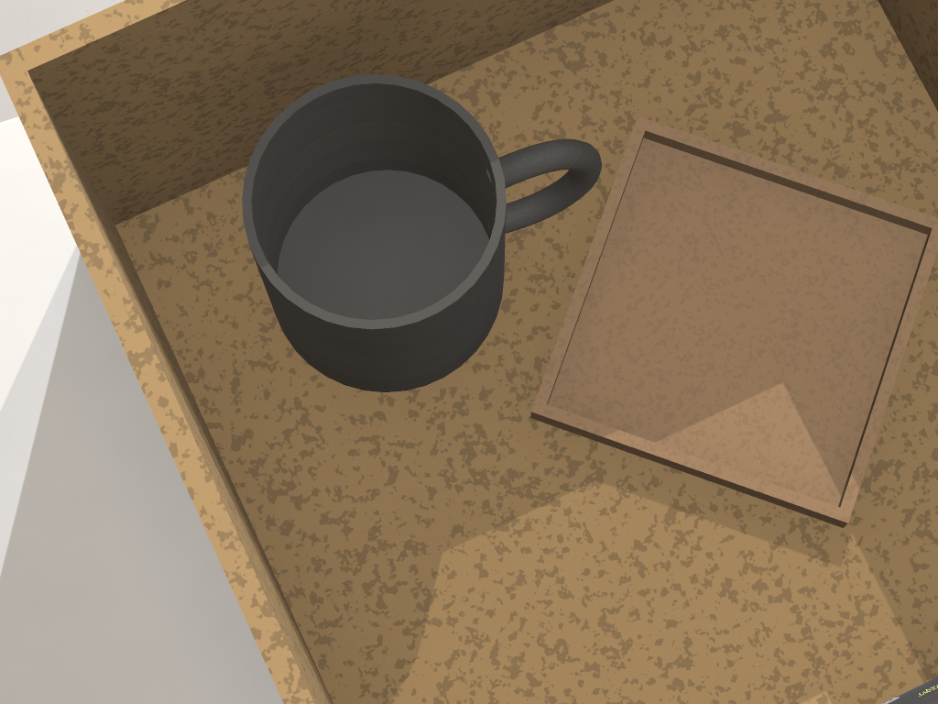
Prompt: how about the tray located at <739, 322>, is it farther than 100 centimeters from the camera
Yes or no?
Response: no

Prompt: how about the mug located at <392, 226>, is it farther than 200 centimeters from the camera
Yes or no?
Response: no

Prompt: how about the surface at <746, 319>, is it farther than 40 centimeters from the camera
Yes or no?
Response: yes

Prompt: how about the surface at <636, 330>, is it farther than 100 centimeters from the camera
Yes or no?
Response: no

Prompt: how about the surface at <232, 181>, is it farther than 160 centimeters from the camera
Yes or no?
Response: no

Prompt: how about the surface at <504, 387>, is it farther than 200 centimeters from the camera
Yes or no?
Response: no

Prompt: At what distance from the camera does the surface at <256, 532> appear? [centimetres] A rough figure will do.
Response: The depth is 82 centimeters.

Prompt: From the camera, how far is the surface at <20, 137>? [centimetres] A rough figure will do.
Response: 86 centimeters, roughly.

